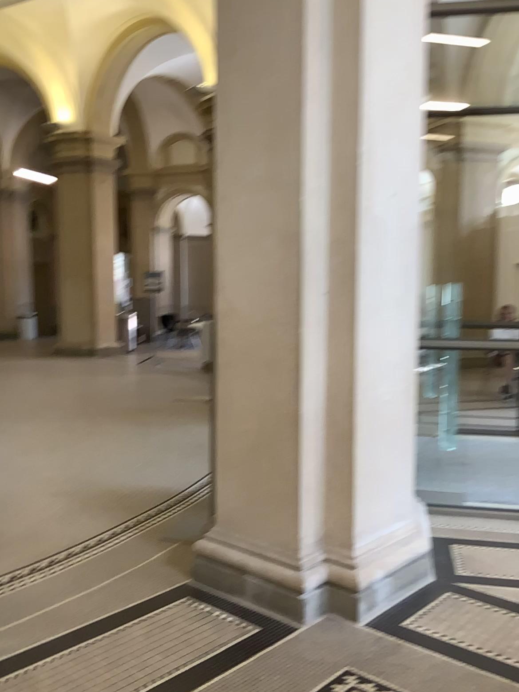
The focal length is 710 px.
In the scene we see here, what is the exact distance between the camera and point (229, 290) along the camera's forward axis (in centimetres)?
345

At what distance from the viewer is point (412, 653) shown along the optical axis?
287 cm

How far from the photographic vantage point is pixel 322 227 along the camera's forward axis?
3.24 metres

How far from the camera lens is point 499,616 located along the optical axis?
3204 mm

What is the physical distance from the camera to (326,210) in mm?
3251

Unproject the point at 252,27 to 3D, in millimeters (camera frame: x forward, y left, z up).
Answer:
(3256, 31, 1450)

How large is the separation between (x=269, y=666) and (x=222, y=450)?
3.54 feet

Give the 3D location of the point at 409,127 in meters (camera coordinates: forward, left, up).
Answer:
(3.32, -0.69, 1.01)

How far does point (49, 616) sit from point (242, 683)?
3.37 ft

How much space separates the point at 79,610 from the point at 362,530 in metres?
1.37

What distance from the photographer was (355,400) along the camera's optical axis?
3.33 meters

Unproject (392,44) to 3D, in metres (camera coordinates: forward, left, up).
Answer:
(3.25, -0.60, 1.37)

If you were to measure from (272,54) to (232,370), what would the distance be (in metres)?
1.46

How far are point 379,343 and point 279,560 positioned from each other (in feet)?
3.64

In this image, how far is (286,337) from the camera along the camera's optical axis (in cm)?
324

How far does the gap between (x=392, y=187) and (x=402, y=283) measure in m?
0.45

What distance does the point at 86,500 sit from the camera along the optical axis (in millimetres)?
4785

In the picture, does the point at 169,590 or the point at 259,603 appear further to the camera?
the point at 169,590

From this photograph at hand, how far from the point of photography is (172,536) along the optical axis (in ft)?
13.8
